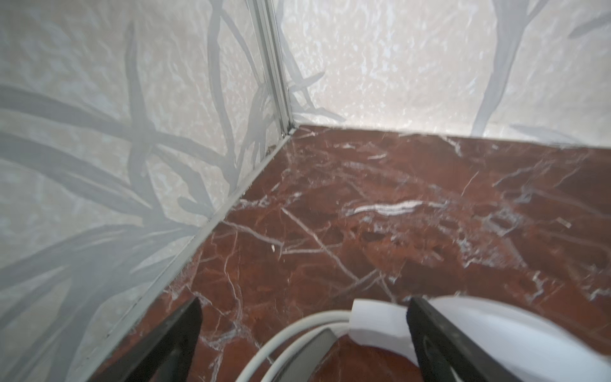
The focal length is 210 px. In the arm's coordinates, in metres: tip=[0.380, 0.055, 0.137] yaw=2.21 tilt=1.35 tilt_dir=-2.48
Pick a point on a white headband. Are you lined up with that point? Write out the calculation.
White headband: pixel (298, 333)
Spot straight below the gripper: below the image
Gap right in the image ~ -0.021 m
Gap up in the image ~ 0.034 m
Image right, in the arm's axes = (cos(yaw), sin(yaw)) = (cos(2.21), sin(2.21)) = (-0.597, 0.803)
Image up, in the arm's axes = (-sin(yaw), cos(yaw)) = (-0.803, -0.597)
Move = gap right * image right + gap up * image up = -0.021 * (-0.597, 0.803) + 0.034 * (-0.803, -0.597) = (-0.015, -0.037) m
Target = tip + move = (0.380, 0.055) + (-0.015, -0.037) = (0.365, 0.018) m
Length of the move = sqrt((-0.015)**2 + (-0.037)**2) = 0.040 m
Lined up (within 0.02 m)? 0.040 >= 0.02, so no
